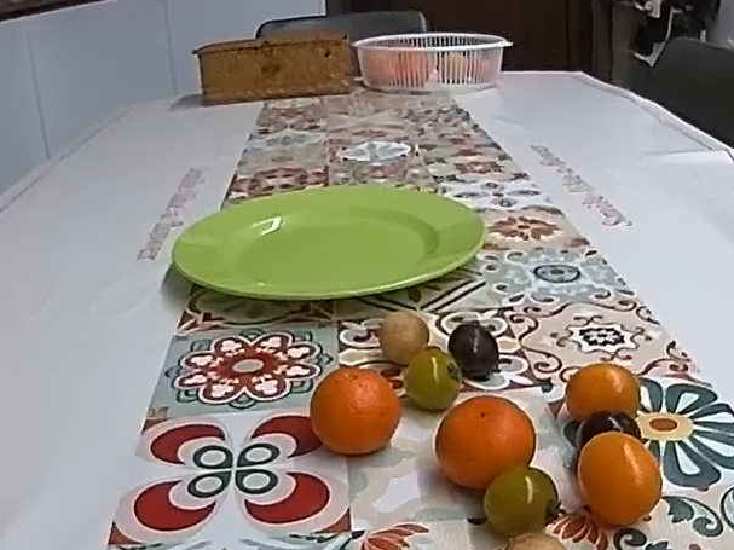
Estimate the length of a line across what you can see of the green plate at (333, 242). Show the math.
Physical size: about 21.6 cm
Edge pixels: (175, 251), (483, 234)
Size in pixels = sqrt((483 - 175)^2 + (251 - 234)^2) = 308 px
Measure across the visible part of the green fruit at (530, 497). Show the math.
Physical size: about 2.8 cm
Edge pixels: (485, 510), (557, 490)
Size in pixels = sqrt((557 - 485)^2 + (510 - 490)^2) = 75 px
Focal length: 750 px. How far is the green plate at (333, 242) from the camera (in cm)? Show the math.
Distance = focal length * physical size / size in pixels = 750 * 21.6 / 308 = 52.6 cm
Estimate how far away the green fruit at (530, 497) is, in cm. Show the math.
Distance = focal length * physical size / size in pixels = 750 * 2.8 / 75 = 28.0 cm
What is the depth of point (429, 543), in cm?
27.7
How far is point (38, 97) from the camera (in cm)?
199.2
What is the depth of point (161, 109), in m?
1.213
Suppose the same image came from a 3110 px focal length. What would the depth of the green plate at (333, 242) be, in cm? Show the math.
Distance = focal length * physical size / size in pixels = 3110 * 21.6 / 308 = 218.1 cm
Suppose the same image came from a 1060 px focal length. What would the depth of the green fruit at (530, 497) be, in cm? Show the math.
Distance = focal length * physical size / size in pixels = 1060 * 2.8 / 75 = 39.6 cm
